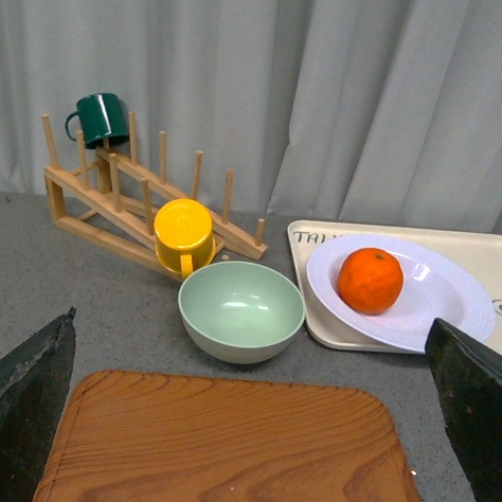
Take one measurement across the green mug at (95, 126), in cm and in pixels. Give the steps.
Actual span ≈ 7.4 cm
Edge pixels: (88, 95), (100, 144)
Span in pixels = √((100 - 88)² + (144 - 95)²) = 50 px
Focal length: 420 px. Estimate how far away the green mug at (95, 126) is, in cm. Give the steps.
Distance = focal length × actual span / span in pixels = 420 × 7.4 / 50 = 62.2 cm
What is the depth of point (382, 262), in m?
0.506
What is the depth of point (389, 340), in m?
0.470
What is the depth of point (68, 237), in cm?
64.8
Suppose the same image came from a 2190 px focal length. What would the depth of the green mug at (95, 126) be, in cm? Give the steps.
Distance = focal length × actual span / span in pixels = 2190 × 7.4 / 50 = 324.1 cm
